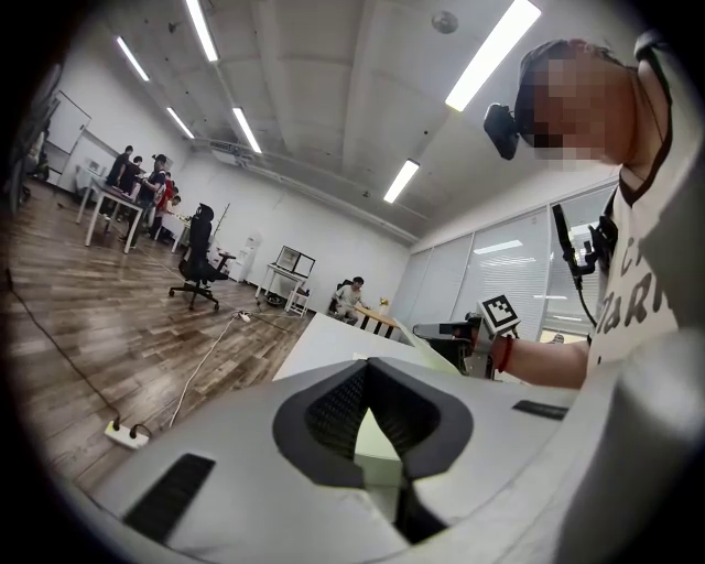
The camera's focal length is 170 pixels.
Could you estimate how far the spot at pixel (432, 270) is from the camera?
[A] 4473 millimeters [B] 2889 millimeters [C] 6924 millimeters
B
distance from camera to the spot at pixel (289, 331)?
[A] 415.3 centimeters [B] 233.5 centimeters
B
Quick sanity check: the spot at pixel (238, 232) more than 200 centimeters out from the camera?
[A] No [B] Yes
B
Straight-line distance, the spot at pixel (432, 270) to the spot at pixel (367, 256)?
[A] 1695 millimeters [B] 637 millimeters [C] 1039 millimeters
A
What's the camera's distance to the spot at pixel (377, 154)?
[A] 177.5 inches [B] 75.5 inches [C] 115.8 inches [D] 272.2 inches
C
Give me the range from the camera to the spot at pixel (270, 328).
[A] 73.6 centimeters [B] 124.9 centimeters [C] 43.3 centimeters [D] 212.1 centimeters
D
